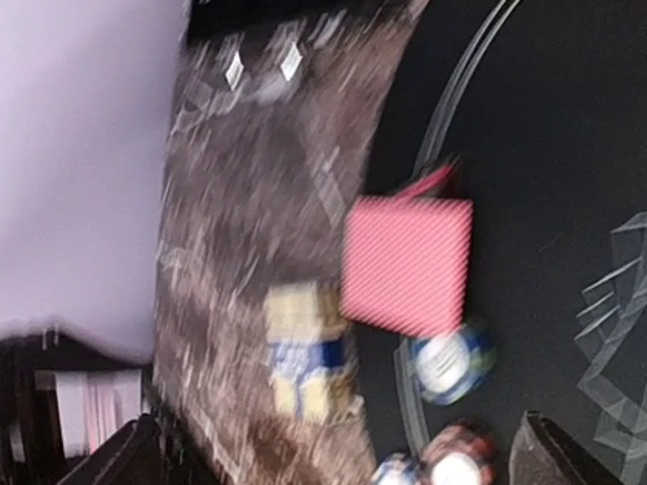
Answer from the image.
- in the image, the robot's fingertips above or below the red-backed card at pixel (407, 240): below
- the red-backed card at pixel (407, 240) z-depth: 27.7 centimetres
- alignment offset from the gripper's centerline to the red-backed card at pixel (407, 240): 3.6 centimetres right, then 5.9 centimetres down
